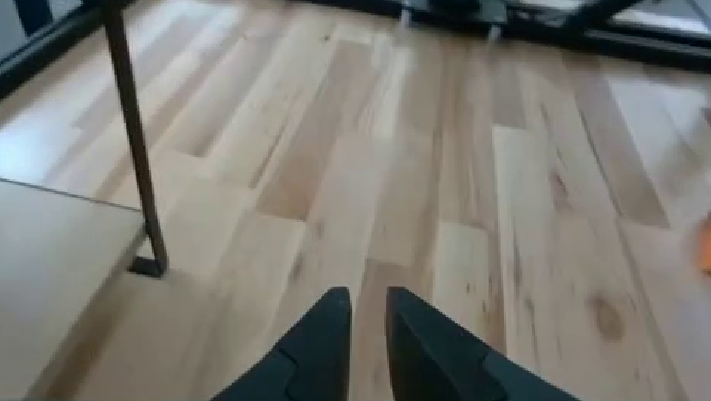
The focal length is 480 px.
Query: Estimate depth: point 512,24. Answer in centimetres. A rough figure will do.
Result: Around 59 cm.
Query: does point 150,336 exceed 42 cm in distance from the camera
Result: no
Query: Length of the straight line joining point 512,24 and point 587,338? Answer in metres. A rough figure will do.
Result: I get 0.43 m.
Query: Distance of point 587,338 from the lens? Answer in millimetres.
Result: 287 mm or so.
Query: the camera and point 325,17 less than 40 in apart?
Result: yes
